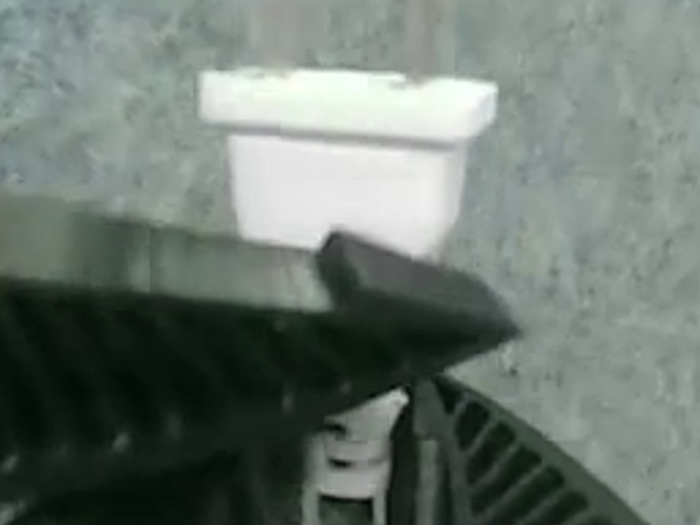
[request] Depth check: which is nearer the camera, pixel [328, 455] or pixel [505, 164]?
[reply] Pixel [328, 455].
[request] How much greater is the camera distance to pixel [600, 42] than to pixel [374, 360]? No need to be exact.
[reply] 260 mm.
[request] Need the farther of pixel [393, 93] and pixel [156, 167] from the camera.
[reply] Pixel [156, 167].
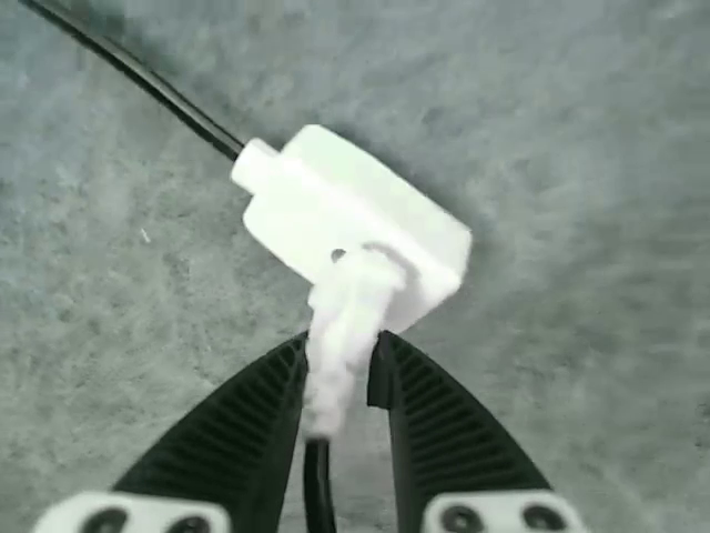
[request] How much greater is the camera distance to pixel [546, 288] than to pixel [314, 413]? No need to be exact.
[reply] 22 mm.
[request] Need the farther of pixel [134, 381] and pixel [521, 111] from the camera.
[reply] Pixel [134, 381].
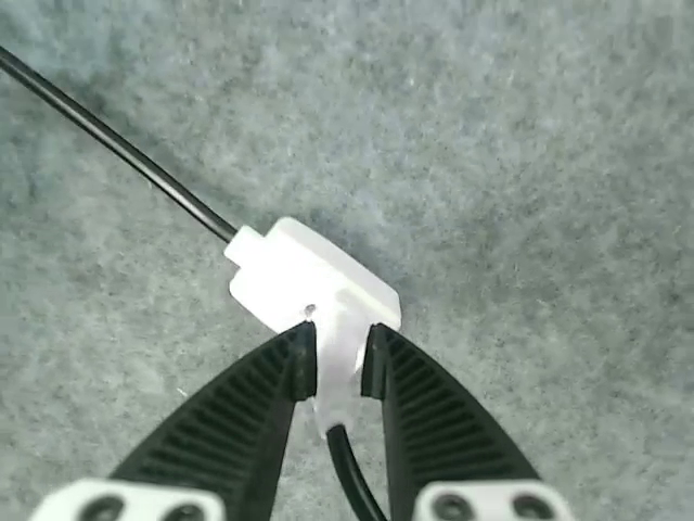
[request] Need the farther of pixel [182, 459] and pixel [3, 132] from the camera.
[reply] Pixel [3, 132].
